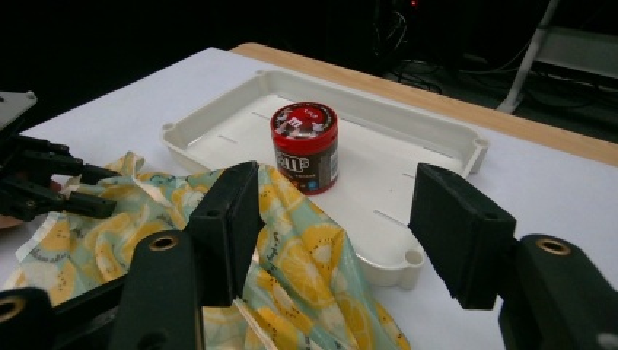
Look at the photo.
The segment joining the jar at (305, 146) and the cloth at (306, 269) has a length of 113 millimetres.
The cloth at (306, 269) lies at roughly 215 millimetres from the camera.
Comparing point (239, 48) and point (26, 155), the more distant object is point (239, 48).
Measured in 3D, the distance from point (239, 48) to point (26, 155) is 474 millimetres.
